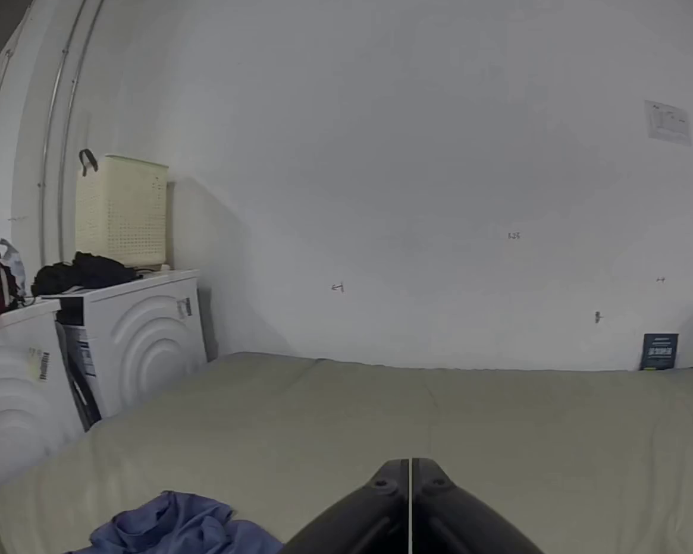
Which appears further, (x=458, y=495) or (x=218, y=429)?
(x=218, y=429)

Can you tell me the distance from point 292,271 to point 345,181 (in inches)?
15.96

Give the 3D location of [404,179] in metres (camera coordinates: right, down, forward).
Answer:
(0.197, -0.354, 1.173)

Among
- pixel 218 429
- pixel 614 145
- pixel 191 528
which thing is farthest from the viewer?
pixel 614 145

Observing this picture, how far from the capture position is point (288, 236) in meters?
1.34

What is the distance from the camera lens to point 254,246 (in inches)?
54.97

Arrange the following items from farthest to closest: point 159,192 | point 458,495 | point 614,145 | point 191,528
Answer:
point 159,192
point 614,145
point 191,528
point 458,495

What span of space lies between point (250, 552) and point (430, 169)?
3.865 ft

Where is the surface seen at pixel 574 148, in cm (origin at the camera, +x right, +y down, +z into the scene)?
(78.0, -48.9, 96.1)

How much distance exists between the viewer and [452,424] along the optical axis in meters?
0.71

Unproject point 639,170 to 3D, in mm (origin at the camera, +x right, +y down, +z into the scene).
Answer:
(1039, -435, 881)

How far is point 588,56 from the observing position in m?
0.89

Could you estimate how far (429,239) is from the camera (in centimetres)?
116.4

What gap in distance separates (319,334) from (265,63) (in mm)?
1204

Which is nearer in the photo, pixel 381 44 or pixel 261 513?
pixel 261 513

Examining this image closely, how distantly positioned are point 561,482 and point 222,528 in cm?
58.8

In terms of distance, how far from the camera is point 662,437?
468 mm

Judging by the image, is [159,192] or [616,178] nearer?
[616,178]

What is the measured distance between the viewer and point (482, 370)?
103.0 cm

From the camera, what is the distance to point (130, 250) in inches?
49.28

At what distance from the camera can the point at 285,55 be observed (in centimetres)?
127.0

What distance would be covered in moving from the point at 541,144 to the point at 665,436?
1.00 m

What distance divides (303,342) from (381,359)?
0.33 meters
